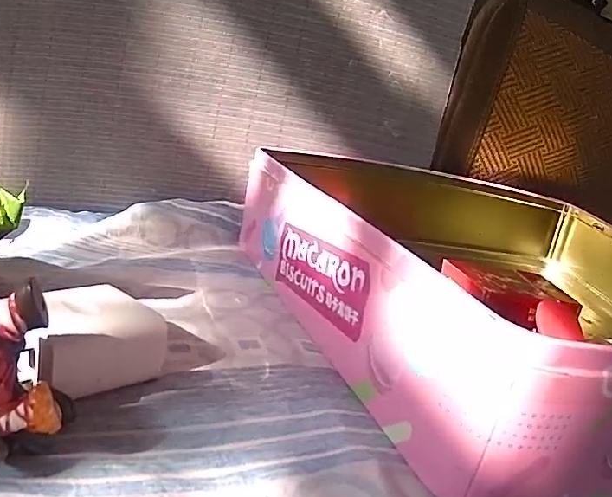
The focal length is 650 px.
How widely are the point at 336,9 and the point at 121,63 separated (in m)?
0.16

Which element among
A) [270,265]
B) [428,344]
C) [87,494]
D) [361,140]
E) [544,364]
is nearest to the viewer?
[87,494]

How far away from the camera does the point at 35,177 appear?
0.43 m

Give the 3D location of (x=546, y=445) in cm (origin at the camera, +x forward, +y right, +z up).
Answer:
(20.9, 8.6, -6.5)

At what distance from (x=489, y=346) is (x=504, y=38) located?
37.3 cm

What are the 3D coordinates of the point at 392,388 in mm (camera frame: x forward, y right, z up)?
(256, 35, -56)

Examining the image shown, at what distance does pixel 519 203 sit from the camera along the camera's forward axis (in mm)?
556

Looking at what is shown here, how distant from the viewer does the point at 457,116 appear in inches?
20.44

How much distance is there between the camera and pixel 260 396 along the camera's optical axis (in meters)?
0.26

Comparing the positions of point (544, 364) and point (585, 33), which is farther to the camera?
point (585, 33)

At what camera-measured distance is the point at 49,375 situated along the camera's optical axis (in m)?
0.21

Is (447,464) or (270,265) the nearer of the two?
(447,464)

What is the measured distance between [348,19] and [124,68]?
169 millimetres

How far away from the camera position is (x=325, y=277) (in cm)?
32.3

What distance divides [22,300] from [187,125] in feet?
0.97

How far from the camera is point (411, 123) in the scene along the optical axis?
0.52 m

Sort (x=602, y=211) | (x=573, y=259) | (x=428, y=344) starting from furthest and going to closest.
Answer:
1. (x=602, y=211)
2. (x=573, y=259)
3. (x=428, y=344)

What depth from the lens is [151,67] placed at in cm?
43.8

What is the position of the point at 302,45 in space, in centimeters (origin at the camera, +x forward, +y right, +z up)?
(47.0, 0.0, 15.4)

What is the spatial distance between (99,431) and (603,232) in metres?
0.47

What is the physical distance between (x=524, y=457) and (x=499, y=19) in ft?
1.29

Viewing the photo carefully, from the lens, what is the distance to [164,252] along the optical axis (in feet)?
1.31

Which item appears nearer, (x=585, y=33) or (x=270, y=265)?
(x=270, y=265)
